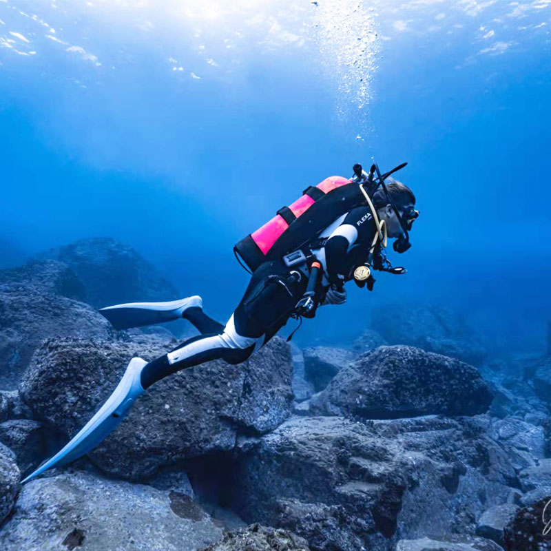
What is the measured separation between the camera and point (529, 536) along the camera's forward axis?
2232mm

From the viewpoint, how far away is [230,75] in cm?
3712

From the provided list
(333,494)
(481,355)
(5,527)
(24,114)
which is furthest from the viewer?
(24,114)

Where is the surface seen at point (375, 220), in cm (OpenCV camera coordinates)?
(92, -50, 300)

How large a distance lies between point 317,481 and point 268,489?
60cm

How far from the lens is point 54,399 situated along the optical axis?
3.21 m

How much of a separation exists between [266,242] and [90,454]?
8.47 feet

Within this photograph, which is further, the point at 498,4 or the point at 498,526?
the point at 498,4

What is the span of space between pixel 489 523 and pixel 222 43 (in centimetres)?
3761

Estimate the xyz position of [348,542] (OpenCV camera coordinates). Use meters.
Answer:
(0.62, 2.24, 2.74)

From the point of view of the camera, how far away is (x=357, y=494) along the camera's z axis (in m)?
3.38

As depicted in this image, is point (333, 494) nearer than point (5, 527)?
No

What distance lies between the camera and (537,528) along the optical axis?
2229mm

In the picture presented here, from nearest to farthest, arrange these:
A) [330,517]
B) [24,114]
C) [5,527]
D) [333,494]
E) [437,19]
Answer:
[5,527] < [330,517] < [333,494] < [437,19] < [24,114]

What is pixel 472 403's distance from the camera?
6.45m

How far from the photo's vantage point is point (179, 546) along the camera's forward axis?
253cm

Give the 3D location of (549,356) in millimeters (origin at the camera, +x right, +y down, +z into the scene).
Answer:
(15929, 4697, 18906)

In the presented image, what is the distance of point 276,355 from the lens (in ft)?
18.5

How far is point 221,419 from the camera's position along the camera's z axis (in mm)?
3732

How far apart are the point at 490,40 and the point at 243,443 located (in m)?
36.7

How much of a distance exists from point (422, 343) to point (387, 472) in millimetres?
17070

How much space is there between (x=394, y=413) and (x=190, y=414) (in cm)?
396
